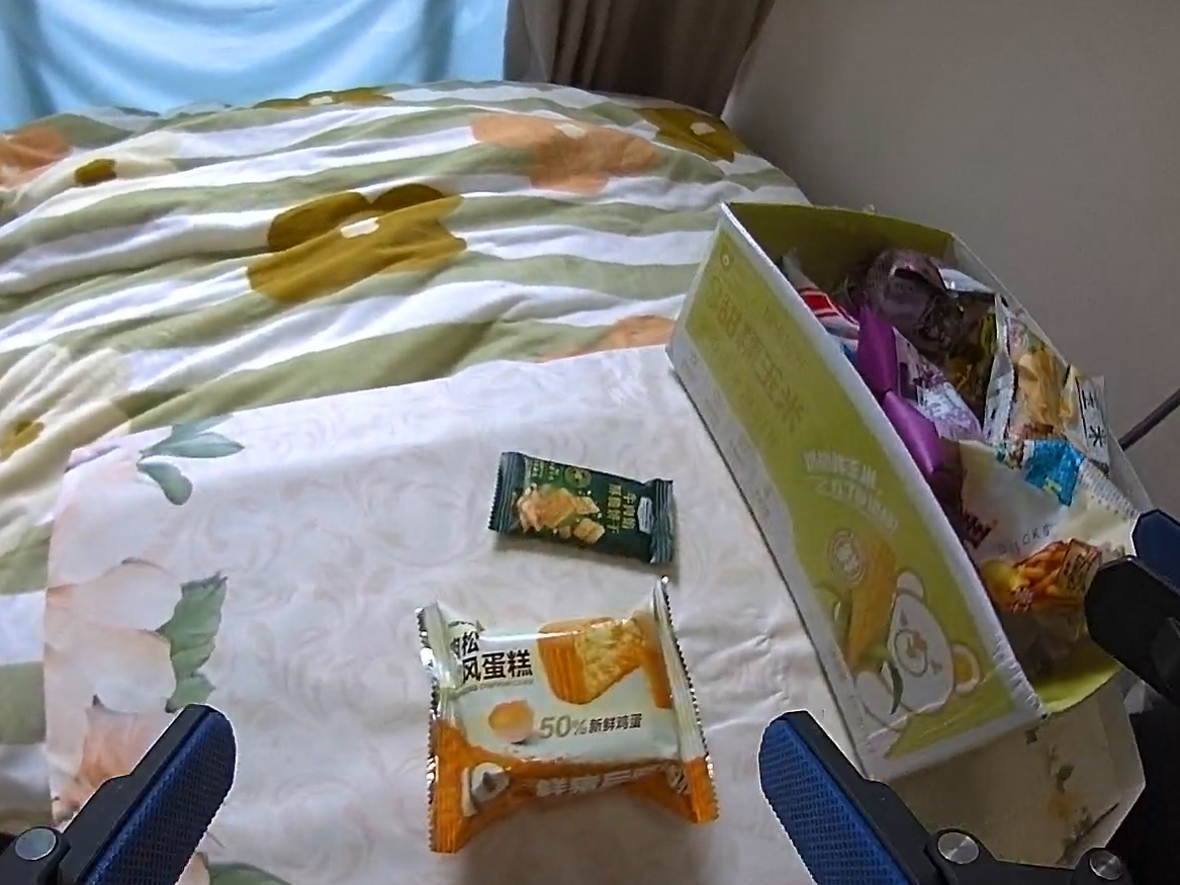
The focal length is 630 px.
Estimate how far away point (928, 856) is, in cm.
6.3
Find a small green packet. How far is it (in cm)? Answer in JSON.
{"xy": [542, 499], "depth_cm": 34.6}
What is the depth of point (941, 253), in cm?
37.9
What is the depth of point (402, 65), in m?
1.10
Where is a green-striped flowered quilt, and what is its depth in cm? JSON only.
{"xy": [59, 284], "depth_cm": 66.8}
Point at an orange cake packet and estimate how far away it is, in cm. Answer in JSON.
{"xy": [553, 713], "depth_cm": 23.8}
